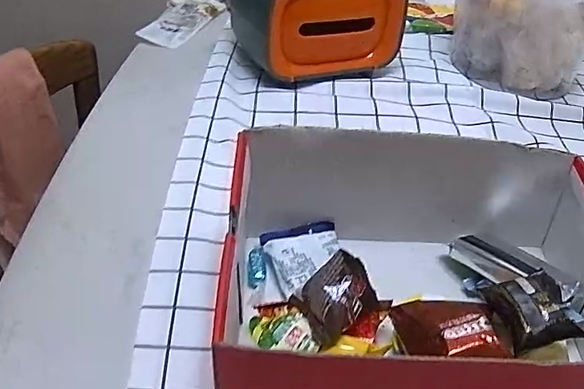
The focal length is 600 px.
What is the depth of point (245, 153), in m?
0.436
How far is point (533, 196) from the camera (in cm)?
50.9
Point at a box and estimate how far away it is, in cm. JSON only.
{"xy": [400, 196], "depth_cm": 50.2}
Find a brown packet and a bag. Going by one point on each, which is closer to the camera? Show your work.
Brown packet: at (338, 294), depth ≈ 38.7 cm
Bag: at (529, 5), depth ≈ 68.6 cm
Comparison: 38.7 < 68.6
Closer: brown packet
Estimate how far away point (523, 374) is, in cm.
32.5
